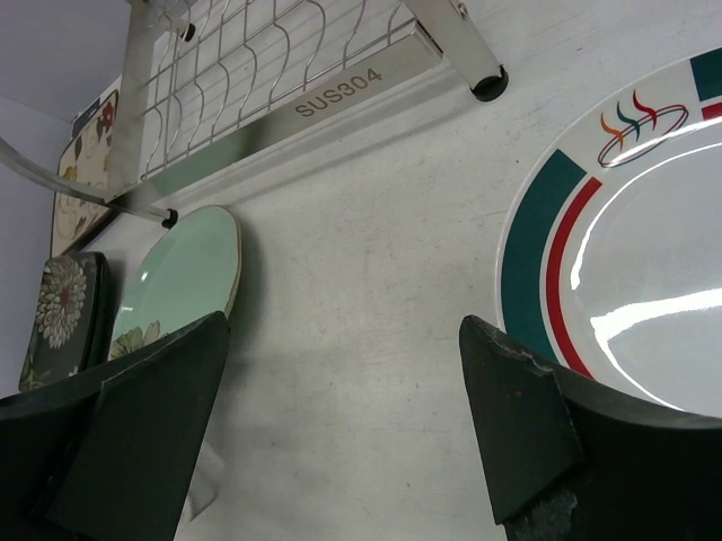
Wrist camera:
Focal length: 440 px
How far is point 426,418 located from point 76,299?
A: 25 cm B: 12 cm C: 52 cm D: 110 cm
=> C
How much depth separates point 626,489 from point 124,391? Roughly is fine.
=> 3 cm
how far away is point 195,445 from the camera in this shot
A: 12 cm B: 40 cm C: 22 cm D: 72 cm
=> A
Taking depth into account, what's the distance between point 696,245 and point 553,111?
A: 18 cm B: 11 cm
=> B
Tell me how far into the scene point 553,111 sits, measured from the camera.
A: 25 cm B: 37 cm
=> A
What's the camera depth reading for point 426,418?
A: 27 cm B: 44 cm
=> A
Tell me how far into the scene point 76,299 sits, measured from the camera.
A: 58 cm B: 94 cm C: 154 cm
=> A
